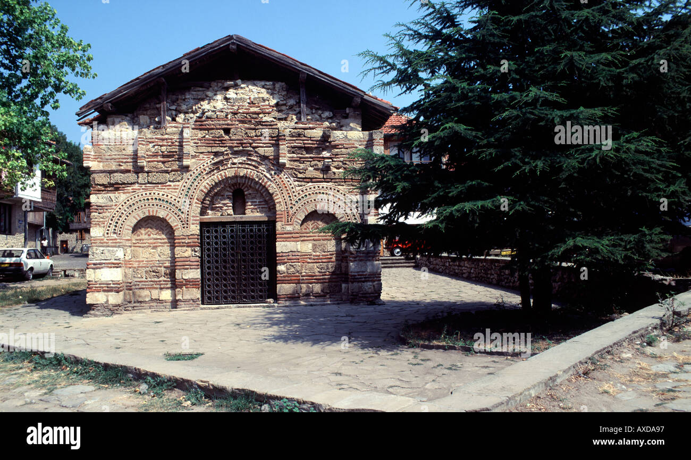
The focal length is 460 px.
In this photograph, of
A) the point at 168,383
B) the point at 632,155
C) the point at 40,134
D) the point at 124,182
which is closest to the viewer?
the point at 168,383

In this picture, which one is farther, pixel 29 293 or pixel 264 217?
pixel 29 293

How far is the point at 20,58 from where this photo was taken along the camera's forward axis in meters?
13.7

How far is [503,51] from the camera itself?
22.1 feet

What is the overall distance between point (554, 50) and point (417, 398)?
15.9 ft

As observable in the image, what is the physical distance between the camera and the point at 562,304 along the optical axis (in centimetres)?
1019

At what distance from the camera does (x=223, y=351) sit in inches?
249

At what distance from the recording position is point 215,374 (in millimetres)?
4324

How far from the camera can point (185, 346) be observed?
6.66 metres

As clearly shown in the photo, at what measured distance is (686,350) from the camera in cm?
459

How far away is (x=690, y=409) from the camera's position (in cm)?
306

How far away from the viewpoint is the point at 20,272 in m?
20.0

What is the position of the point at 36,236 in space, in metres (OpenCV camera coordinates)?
(-23.94, 0.49, 35.38)

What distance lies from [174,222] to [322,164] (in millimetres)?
3703

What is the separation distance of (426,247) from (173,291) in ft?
21.2

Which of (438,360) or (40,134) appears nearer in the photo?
(438,360)

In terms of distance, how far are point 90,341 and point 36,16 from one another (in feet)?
37.8

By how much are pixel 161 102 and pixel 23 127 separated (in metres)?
4.98

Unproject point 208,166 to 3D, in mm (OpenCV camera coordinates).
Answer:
(-3211, -1478, 10672)

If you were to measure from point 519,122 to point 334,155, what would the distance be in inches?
230

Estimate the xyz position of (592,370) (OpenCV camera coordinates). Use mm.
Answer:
(2188, 1246, 4039)

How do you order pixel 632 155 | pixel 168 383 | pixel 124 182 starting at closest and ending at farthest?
pixel 168 383, pixel 632 155, pixel 124 182

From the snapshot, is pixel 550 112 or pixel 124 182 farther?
pixel 124 182
